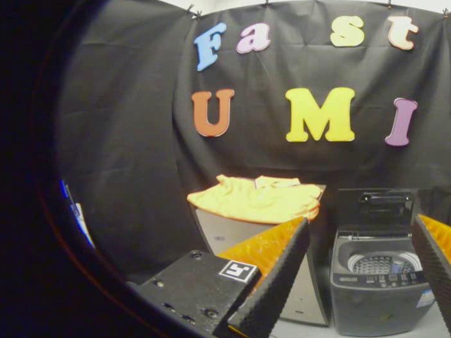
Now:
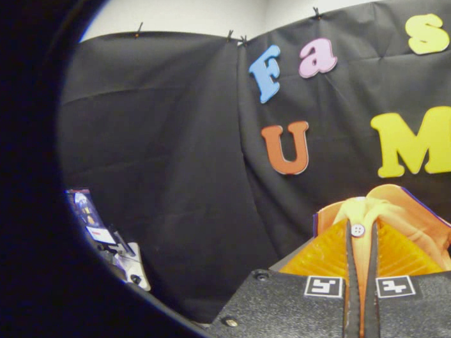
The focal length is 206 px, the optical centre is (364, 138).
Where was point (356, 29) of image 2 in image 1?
[292, 20]
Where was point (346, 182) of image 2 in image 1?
[258, 145]
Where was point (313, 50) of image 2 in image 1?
[253, 31]
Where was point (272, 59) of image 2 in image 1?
[217, 34]
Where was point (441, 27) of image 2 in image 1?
[360, 27]
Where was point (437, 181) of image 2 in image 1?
[336, 150]
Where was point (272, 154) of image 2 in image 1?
[198, 116]
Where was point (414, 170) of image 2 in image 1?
[316, 137]
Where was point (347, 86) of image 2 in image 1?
[273, 64]
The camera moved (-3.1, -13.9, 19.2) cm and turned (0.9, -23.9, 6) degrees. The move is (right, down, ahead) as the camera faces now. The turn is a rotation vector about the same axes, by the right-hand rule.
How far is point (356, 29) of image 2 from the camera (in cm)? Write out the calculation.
Same point in image 1: (292, 20)
Lens distortion: too large to triangulate
Estimated depth ≈ 88.7 cm
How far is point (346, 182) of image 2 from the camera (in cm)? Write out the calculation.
Same point in image 1: (258, 145)
Lens distortion: too large to triangulate
Estimated depth ≈ 94.0 cm
